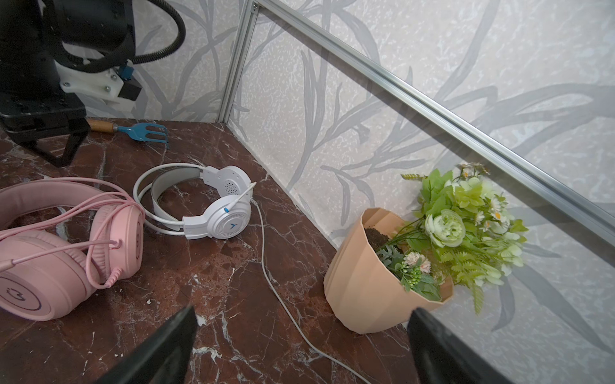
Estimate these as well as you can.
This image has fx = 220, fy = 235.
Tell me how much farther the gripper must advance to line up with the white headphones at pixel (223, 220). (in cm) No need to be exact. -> 27
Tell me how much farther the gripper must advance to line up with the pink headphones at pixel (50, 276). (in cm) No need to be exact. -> 11
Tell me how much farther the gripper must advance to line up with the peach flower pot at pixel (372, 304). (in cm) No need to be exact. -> 19
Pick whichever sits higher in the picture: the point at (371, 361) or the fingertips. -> the fingertips
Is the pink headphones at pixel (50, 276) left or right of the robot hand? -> left
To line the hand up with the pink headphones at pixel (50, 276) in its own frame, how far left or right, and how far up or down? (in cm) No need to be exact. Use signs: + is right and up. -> -26, -9
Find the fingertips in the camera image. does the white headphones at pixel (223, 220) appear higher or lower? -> higher
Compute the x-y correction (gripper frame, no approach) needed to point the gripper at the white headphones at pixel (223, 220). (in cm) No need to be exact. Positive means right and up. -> -14, -13
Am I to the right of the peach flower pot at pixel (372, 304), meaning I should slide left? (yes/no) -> no
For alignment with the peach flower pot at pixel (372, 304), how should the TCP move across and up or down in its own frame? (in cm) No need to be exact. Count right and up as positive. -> 13, -24
